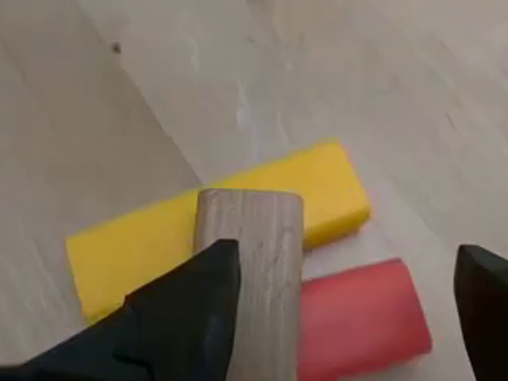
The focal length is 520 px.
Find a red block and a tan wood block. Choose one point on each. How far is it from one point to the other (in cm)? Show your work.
Red block: pixel (359, 321), depth ≈ 11.5 cm
Tan wood block: pixel (252, 298), depth ≈ 10.8 cm
Offset across the image ≈ 2.4 cm
Depth offset = 11.5 - 10.8 = 0.7 cm
Distance = √(offset across the image² + depth offset²) = √(2.4² + 0.7²) = 2.5 cm
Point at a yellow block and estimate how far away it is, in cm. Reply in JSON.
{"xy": [144, 246], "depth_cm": 12.2}
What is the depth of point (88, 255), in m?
0.12
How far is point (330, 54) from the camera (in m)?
0.15
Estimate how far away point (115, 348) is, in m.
0.06
